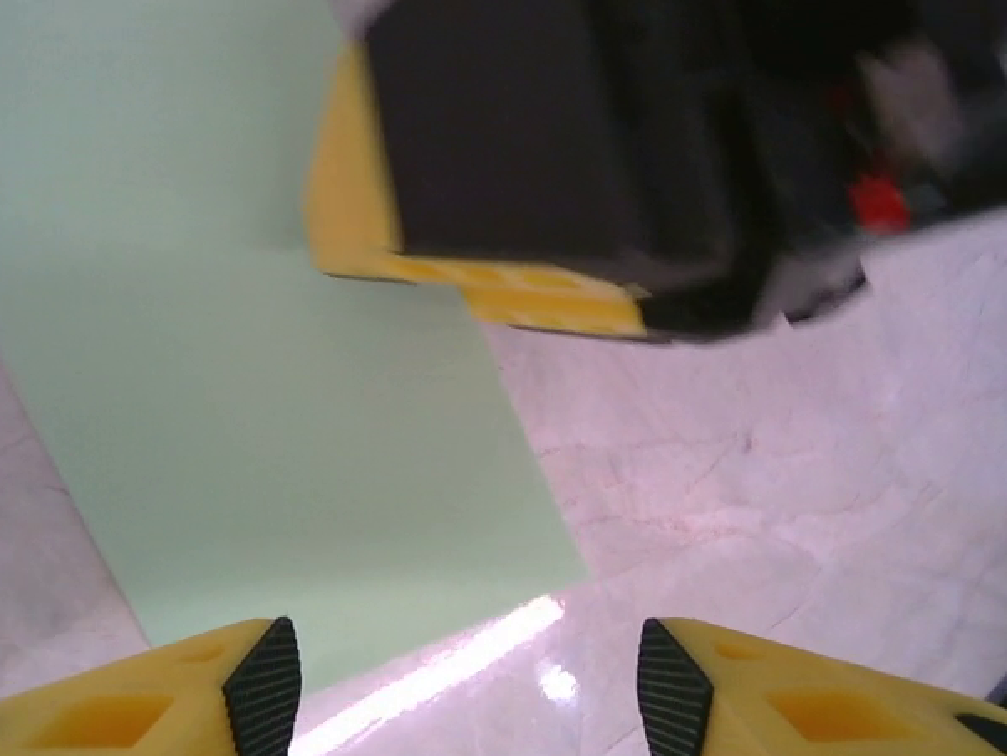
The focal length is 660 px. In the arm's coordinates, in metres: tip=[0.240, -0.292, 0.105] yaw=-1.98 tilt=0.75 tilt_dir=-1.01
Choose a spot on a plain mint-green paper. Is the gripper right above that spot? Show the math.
Plain mint-green paper: at (278, 440)
Going straight down, the gripper lands at: (307, 583)
Error right in the image ≈ -0.008 m
Error up in the image ≈ 0.037 m
Image right, in the arm's axes = (cos(yaw), sin(yaw)) = (cos(-1.98), sin(-1.98)) = (-0.398, -0.917)
Image up, in the arm's axes = (-sin(yaw), cos(yaw)) = (0.917, -0.398)
Move = error right × image right + error up × image up = -0.008 × (-0.398, -0.917) + 0.037 × (0.917, -0.398) = (0.037, -0.007) m
New position = tip + move = (0.240, -0.292) + (0.037, -0.007) = (0.277, -0.299) m
Length of the move = √(0.037² + (-0.007)²) = 0.038 m
Lined up (within 0.02 m)? 0.038 ≥ 0.02, so no
